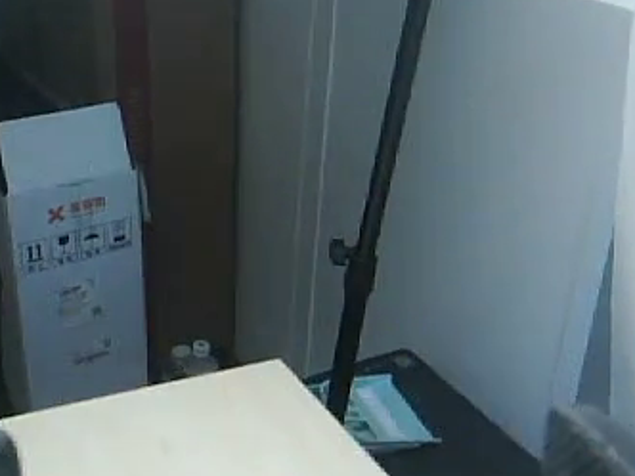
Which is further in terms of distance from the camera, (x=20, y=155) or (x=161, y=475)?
(x=20, y=155)

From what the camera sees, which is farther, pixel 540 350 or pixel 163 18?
pixel 163 18

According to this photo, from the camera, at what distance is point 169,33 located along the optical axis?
150.5 centimetres

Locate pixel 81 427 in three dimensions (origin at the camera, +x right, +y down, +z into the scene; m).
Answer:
(-0.179, 0.144, 0.709)

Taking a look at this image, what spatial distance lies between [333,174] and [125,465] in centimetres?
77.0

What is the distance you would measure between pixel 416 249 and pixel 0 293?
662 mm

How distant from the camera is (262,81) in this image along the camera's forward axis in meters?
1.515

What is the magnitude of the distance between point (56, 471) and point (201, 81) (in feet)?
3.256

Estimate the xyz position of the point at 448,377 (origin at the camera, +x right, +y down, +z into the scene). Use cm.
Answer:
(16.4, 17.5, 119.4)

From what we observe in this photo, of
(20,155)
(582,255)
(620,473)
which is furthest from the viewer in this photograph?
(20,155)

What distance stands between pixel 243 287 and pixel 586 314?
84.1cm

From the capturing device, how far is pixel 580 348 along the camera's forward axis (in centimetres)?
99.2

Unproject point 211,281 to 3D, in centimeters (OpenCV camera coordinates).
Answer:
(-19.3, 8.0, 169.9)

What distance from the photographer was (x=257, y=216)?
1617 mm

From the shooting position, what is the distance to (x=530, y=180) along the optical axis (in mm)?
1008

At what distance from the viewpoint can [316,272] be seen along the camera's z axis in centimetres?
147.5

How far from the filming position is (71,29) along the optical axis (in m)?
1.551

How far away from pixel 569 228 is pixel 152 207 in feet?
2.675

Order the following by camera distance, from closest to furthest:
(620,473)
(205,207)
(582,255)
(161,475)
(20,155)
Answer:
(620,473) < (161,475) < (582,255) < (20,155) < (205,207)

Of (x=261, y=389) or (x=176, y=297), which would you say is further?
(x=176, y=297)

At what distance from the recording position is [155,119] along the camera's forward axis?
1536mm

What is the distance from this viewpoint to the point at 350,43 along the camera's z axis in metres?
1.283

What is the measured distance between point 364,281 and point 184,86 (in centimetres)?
78.3
